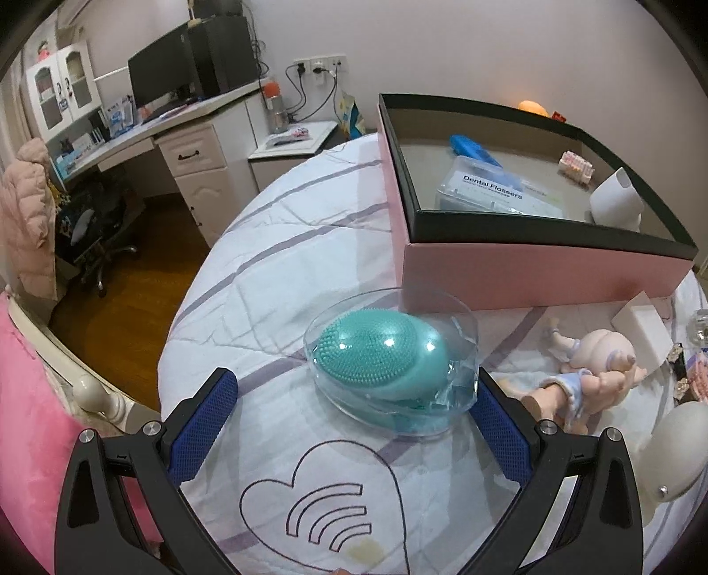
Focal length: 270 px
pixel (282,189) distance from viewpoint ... 9 in
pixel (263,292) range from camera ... 6 in
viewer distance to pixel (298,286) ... 6 in
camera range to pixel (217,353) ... 5 in
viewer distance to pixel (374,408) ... 4 in
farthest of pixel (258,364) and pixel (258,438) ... Pixel (258,364)
